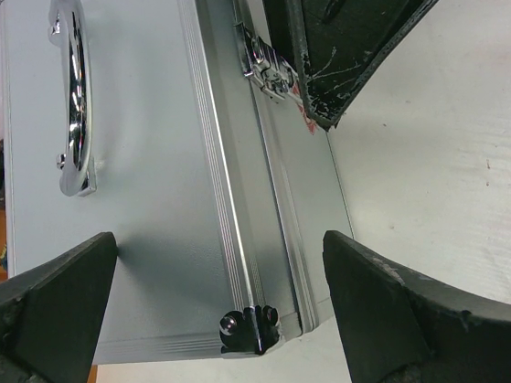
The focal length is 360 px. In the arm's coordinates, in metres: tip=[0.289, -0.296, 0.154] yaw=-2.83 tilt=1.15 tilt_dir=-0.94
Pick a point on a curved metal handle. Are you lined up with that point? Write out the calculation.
Curved metal handle: at (67, 34)
Where the gripper would land if lowered straight down: (218, 239)
Offset right in the picture ≈ -0.050 m
Offset up in the picture ≈ 0.090 m
Picture right, in the arm's axes = (cos(yaw), sin(yaw)) = (cos(-2.83), sin(-2.83)) = (-0.952, -0.307)
Picture up, in the arm's axes = (-sin(yaw), cos(yaw)) = (0.307, -0.952)
Move = offset right · picture right + offset up · picture up = -0.050 · (-0.952, -0.307) + 0.090 · (0.307, -0.952) = (0.075, -0.070) m
Goal = tip + move = (0.289, -0.296) + (0.075, -0.070) = (0.364, -0.366) m
Length of the move = √(0.075² + (-0.070)²) = 0.103 m
Lined up (within 0.02 m)? 0.103 ≥ 0.02, so no
